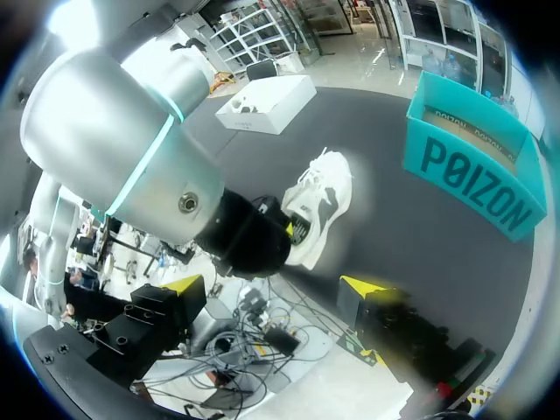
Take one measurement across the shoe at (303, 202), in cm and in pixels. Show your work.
Physical span ≈ 12.2 cm
Opposite edges: (285, 192), (335, 221)
Span in pixels = √((335 - 285)² + (221 - 192)²) = 58 px
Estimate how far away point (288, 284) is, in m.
1.07
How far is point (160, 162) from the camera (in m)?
0.10
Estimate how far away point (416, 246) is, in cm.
28.6
